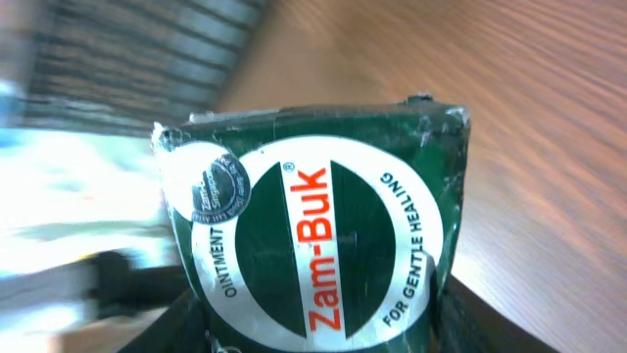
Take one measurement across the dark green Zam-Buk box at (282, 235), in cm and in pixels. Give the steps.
Real size ≈ 6.3 cm
Edge pixels: (178, 244), (459, 220)
Size in pixels = √((459 - 178)² + (244 - 220)²) = 282 px
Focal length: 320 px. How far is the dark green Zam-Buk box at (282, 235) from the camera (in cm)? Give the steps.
Depth = focal length · real size / size in pixels = 320 · 6.3 / 282 = 7.1 cm
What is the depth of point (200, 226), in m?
0.070
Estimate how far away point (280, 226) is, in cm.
6.9
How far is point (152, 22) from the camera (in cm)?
40.9
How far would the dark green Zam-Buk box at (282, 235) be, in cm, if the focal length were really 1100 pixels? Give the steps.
Depth = focal length · real size / size in pixels = 1100 · 6.3 / 282 = 24.6 cm
